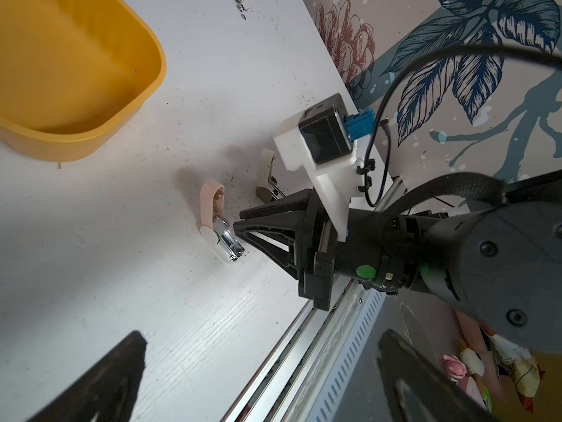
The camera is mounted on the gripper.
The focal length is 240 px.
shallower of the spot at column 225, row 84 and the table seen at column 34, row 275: The table seen at column 34, row 275
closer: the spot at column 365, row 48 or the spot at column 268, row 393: The spot at column 268, row 393
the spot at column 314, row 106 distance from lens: 161 millimeters
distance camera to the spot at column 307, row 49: 585 millimeters
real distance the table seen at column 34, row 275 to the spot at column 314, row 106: 250 millimeters
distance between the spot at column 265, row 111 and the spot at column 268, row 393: 392 millimeters
